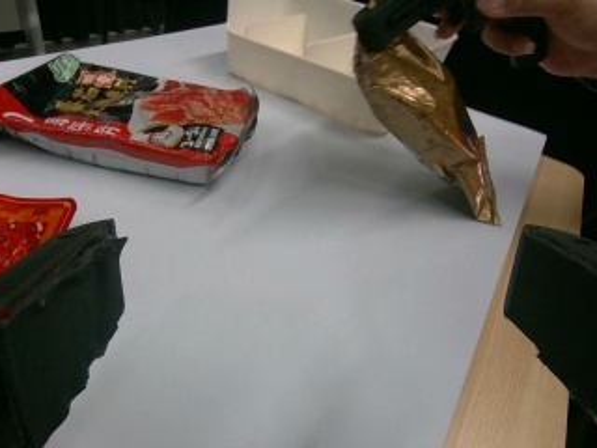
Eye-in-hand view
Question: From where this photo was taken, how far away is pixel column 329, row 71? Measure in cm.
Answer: 40.8 centimetres

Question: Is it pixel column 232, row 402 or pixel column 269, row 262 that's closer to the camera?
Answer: Pixel column 232, row 402

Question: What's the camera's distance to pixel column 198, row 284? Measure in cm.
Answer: 22.6 centimetres

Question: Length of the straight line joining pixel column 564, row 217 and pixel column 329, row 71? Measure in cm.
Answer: 26.7 centimetres

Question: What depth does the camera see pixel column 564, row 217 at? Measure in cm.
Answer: 39.9 centimetres

